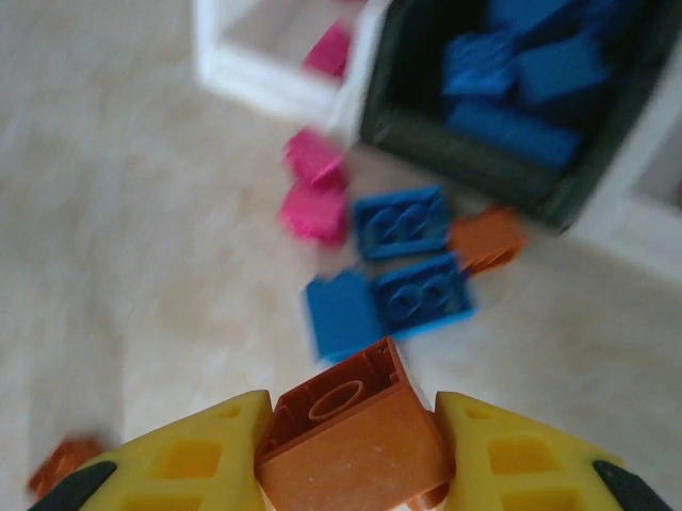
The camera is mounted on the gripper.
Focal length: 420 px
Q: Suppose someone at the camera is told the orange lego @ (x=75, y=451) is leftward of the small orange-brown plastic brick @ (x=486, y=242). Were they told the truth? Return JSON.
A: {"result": "yes"}
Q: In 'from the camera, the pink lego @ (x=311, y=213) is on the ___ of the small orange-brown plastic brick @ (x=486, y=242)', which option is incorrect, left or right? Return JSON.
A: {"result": "right"}
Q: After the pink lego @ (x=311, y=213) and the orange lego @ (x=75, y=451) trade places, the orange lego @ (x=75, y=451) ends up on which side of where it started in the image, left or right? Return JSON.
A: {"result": "right"}
